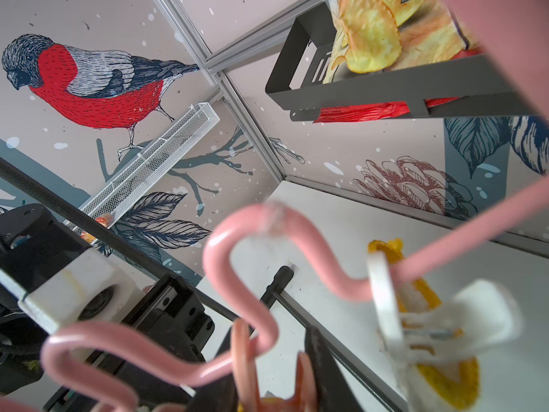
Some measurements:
- How far into the scene is point (375, 361), counting from the camera?
(A) 22 cm (B) 39 cm
- (B)
- Could you estimate how far point (458, 172) is from the camera?
(A) 64 cm (B) 43 cm
- (B)
- Point (142, 180) — depth?
(A) 42 cm (B) 61 cm
- (B)
- Which is nearer to us in this shot, point (173, 341) or point (341, 336)?
(A) point (341, 336) (B) point (173, 341)
- (B)
- Give me the depth of point (60, 187).
(A) 39 cm (B) 55 cm
- (B)
- i need the depth for point (262, 309)
(A) 5 cm (B) 2 cm (C) 3 cm (D) 8 cm
- (D)
